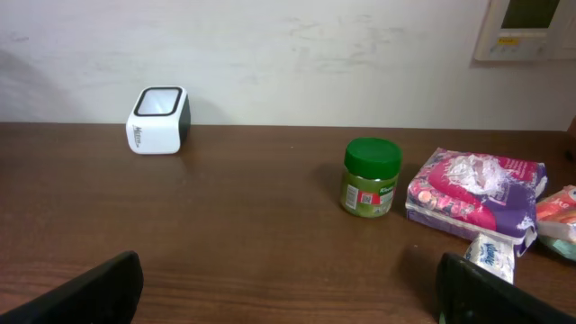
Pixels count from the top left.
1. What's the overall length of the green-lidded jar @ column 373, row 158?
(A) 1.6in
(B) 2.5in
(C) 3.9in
C
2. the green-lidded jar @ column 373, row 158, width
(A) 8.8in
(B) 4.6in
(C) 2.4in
C
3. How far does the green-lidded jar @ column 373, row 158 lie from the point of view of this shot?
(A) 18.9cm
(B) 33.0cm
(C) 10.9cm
B
